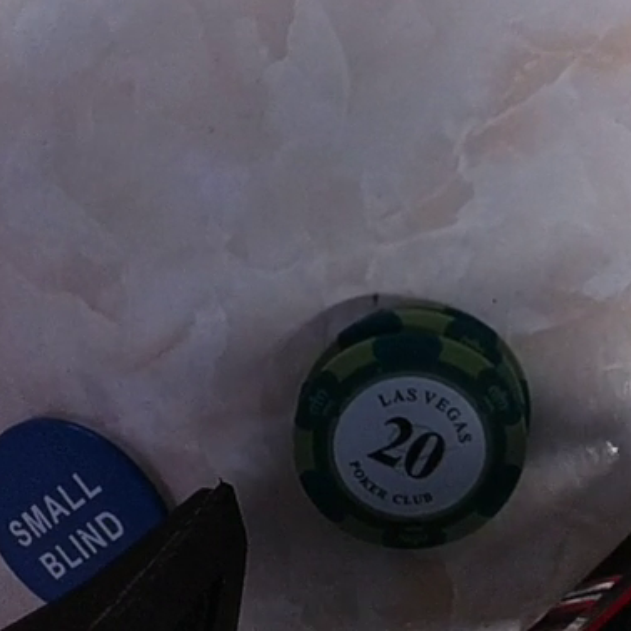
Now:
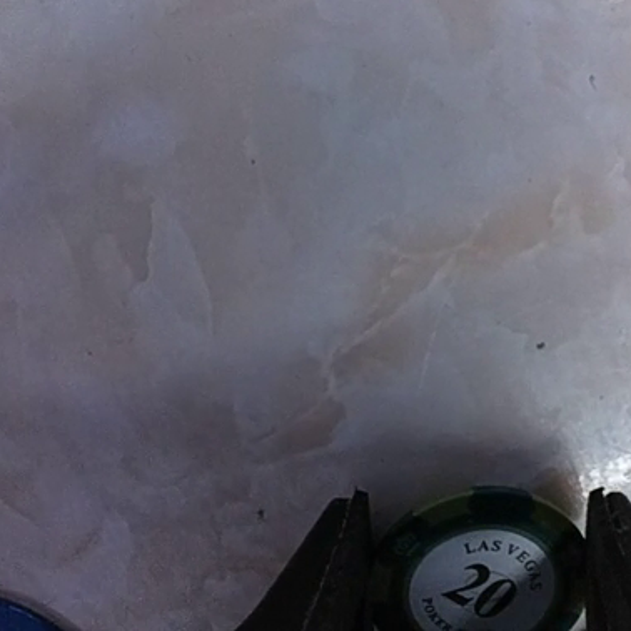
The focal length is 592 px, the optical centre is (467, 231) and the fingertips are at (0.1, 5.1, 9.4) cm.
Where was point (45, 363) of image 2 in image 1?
[160, 143]
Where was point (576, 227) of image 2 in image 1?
out of view
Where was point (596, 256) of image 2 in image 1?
out of view
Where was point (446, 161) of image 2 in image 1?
out of view
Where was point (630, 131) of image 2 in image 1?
out of view
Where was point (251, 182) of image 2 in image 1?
out of view
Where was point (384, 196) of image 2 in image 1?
[519, 0]
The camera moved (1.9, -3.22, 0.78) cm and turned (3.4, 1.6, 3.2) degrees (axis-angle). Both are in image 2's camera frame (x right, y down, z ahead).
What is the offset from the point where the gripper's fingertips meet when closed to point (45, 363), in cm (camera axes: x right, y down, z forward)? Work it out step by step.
Match in image 1: (160, 143)
Lens distortion: too large to triangulate
Depth by eye: about 9.0 cm
Right of the camera: about -8.0 cm
Down from the camera: about 2.5 cm
Offset = (right, down, depth) - fingertips = (-8.0, 2.5, 9.0) - (0.1, 5.1, 9.4) = (-8.1, -2.6, -0.4) cm
Would the fingertips close on that exact spot? no
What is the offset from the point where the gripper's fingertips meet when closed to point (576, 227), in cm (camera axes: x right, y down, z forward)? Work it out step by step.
Match in image 1: out of view, so can't triangulate
Depth by eye: about 10.7 cm
Right of the camera = (x - centre x) * depth / focal length = (576 - 467) * 10.7 / 592 = 2.0 cm
Down from the camera = (y - centre y) * depth / focal length = (227 - 231) * 10.7 / 592 = -0.1 cm
Offset = (right, down, depth) - fingertips = (2.0, -0.1, 10.7) - (0.1, 5.1, 9.4) = (1.9, -5.2, 1.3) cm
Would the fingertips close on that exact spot? no
